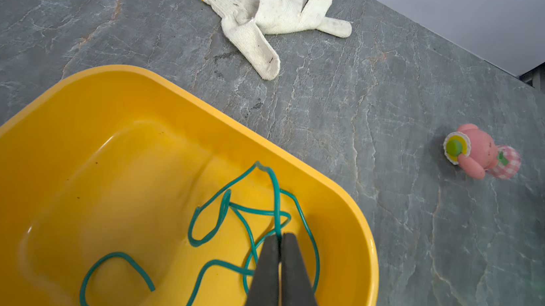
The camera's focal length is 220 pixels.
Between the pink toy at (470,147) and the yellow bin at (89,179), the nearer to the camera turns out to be the yellow bin.
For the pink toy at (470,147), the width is 4 cm.
